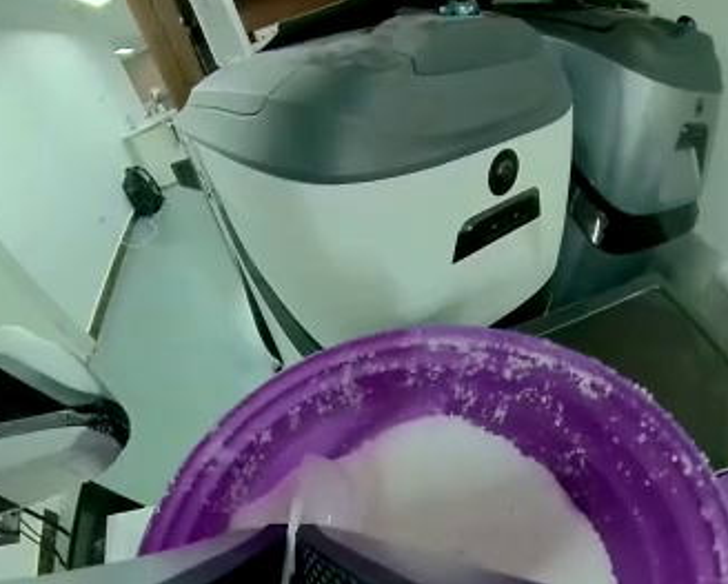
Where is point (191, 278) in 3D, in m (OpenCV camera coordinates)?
(-1.129, -0.121, 2.058)

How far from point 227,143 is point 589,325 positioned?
409mm

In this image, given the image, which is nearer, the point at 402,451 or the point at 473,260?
the point at 402,451

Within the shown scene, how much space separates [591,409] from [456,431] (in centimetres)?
5.7

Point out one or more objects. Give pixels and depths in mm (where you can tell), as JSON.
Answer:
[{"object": "detergent powder", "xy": [482, 496], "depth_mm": 128}, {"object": "purple tub", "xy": [660, 449]}]

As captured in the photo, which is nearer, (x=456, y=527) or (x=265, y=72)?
(x=456, y=527)

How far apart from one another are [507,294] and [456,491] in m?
0.43

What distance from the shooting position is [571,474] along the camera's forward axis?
0.11 metres

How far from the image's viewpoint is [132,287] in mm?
2129

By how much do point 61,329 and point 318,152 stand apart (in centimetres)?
209.3

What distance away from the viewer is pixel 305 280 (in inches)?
16.49

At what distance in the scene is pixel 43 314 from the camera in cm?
138.4

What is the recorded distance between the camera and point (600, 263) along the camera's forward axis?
771 millimetres

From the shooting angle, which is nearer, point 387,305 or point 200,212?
point 387,305

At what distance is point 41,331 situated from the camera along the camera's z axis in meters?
1.32

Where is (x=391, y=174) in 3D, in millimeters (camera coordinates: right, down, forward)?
(27, -111, 321)

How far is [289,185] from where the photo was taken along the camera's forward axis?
0.32 metres

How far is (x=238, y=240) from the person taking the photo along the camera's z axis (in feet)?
1.71
